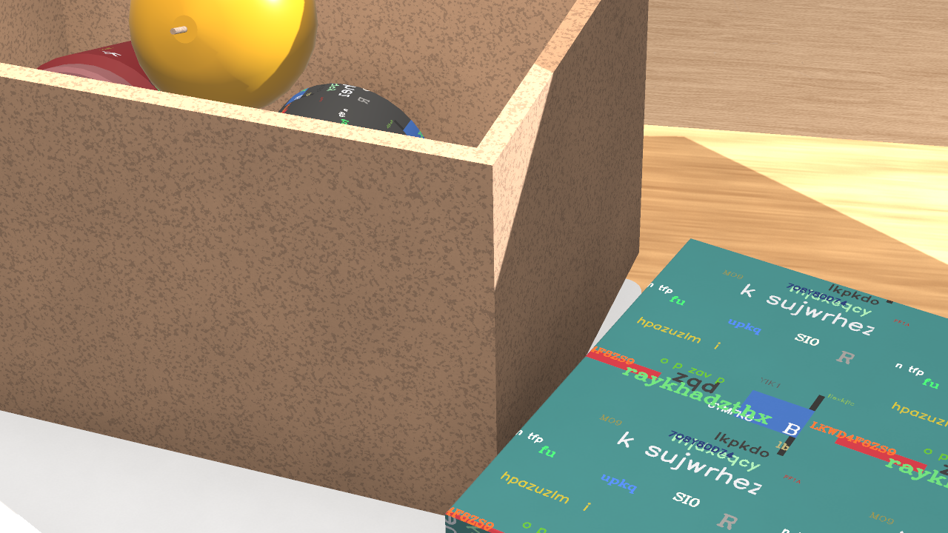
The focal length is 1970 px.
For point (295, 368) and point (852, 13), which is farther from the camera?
point (852, 13)
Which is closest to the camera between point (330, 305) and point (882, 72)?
point (330, 305)
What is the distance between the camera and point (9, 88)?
73.8 cm
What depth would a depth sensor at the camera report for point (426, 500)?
78.4 cm
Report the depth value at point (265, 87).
80.5 cm
